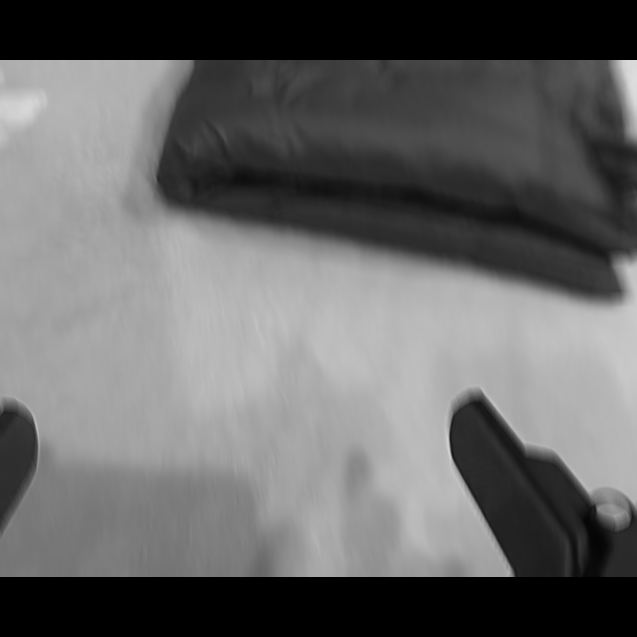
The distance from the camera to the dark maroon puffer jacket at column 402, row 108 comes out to 0.223 meters.
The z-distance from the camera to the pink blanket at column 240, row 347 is 0.201 meters.
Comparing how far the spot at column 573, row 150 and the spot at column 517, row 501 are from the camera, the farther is the spot at column 573, row 150.
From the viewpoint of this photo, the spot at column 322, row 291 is 0.226 meters away.
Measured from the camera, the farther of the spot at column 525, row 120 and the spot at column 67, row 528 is the spot at column 525, row 120.
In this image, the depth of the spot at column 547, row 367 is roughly 0.225 meters.
